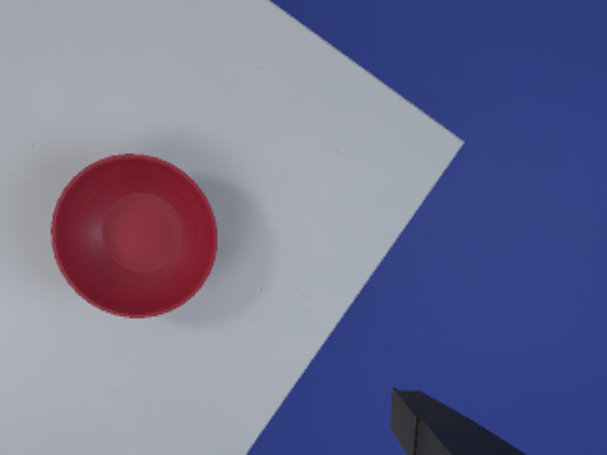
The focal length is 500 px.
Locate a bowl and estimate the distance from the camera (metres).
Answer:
(133, 236), 0.406 metres

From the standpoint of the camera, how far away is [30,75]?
15.15 inches

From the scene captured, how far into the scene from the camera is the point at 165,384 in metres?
0.428

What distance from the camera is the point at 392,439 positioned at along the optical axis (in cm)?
140.7

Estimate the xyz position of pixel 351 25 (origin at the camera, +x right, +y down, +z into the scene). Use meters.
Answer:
(0.100, -0.473, 1.270)

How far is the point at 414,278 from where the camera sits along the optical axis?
1.365 metres

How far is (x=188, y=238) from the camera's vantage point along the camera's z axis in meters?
0.410

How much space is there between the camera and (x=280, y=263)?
43.3 cm

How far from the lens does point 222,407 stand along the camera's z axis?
0.438 metres

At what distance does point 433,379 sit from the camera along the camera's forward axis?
1.407 m
